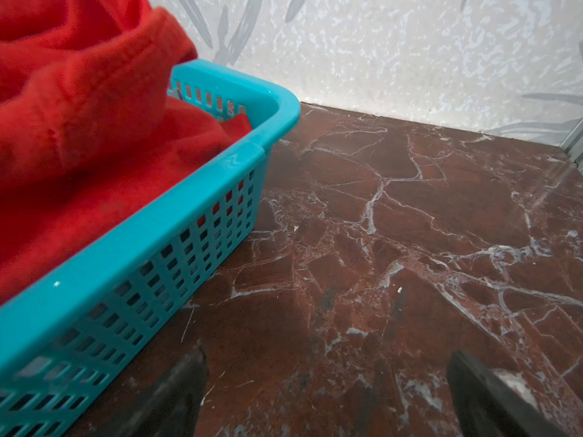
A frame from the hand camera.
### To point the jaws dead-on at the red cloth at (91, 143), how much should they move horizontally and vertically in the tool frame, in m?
left by 0.071 m, up by 0.073 m

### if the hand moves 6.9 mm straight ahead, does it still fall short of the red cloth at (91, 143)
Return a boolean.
true

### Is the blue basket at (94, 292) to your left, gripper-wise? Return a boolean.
true

